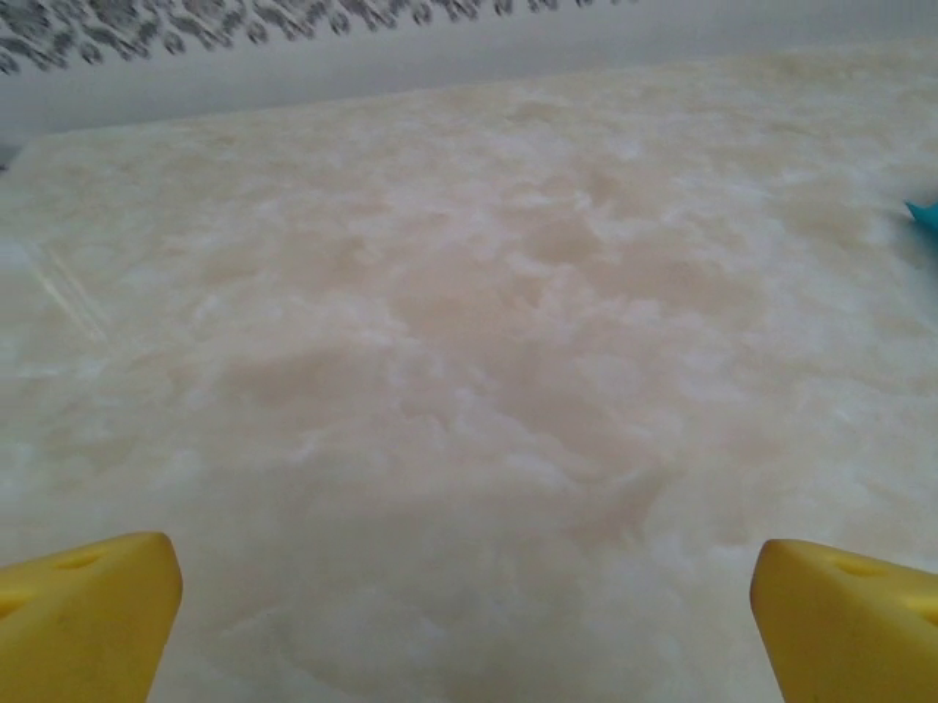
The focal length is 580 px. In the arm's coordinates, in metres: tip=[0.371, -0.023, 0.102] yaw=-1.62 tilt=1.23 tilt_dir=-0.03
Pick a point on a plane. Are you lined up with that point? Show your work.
Plane: at (924, 216)
Where the gripper would land if lowered vertically: below the image
Offset right in the image ≈ 0.218 m
Offset up in the image ≈ 0.203 m
Image right, in the arm's axes = (cos(yaw), sin(yaw)) = (cos(-1.62), sin(-1.62)) = (-0.049, -0.999)
Image up, in the arm's axes = (-sin(yaw), cos(yaw)) = (0.999, -0.049)
Move = offset right × image right + offset up × image up = 0.218 × (-0.049, -0.999) + 0.203 × (0.999, -0.049) = (0.192, -0.228) m
Target = tip + move = (0.371, -0.023) + (0.192, -0.228) = (0.563, -0.251) m
Length of the move = √(0.192² + (-0.228)²) = 0.298 m
Lined up (within 0.02 m)? 0.298 ≥ 0.02, so no
